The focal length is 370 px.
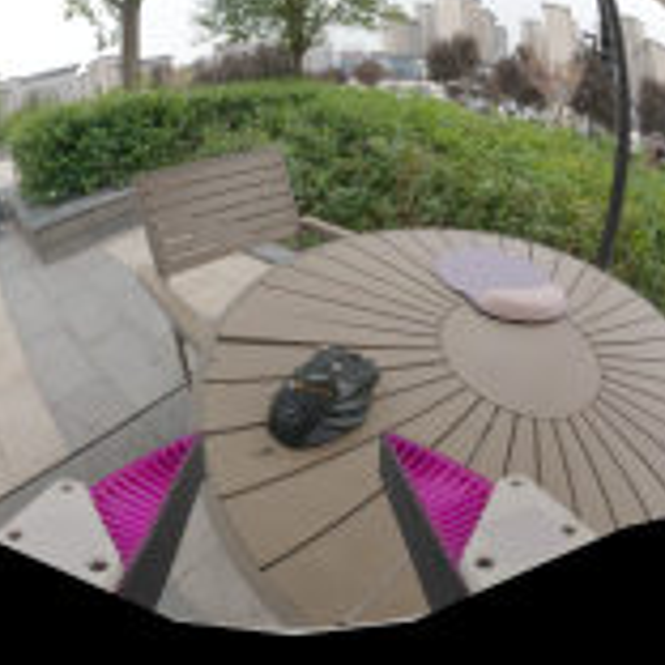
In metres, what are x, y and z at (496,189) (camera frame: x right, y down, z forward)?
(0.887, -0.725, 1.733)

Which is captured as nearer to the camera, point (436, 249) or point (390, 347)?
point (390, 347)

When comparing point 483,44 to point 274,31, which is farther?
point 274,31

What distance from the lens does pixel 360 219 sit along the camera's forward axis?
2.26 m

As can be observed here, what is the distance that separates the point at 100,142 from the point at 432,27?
5.83 metres

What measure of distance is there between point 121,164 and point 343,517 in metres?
3.42

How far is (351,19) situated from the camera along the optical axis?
187.12 inches

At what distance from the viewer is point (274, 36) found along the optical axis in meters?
4.77

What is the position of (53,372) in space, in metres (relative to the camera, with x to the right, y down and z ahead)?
(-1.299, 0.227, 1.389)

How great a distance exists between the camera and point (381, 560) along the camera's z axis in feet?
0.78

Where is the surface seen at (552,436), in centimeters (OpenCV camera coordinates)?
(23.2, 11.4, 33.0)

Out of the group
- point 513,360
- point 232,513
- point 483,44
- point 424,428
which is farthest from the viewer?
point 483,44

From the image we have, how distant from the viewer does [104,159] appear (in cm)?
248.9

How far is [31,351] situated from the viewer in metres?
1.48

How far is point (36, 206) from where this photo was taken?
2.41 meters

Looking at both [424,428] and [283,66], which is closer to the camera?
[424,428]

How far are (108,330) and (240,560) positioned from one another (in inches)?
71.05

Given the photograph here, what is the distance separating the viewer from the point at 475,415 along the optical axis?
14.18 inches

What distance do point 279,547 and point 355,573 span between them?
0.06 metres

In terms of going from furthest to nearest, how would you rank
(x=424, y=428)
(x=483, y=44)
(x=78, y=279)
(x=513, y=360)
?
(x=483, y=44) > (x=78, y=279) > (x=513, y=360) > (x=424, y=428)

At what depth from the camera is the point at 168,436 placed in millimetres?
1228

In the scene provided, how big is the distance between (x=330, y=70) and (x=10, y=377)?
270.50 inches

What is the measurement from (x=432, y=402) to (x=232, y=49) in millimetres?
6631
